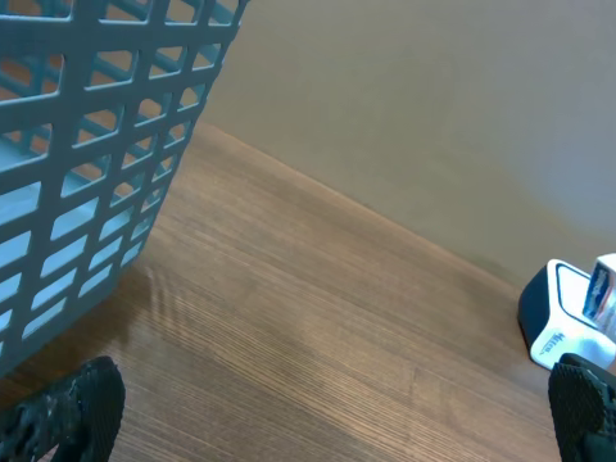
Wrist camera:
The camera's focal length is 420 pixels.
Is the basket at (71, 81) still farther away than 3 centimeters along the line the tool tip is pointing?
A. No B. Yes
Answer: B
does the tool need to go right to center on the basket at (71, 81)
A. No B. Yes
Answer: A
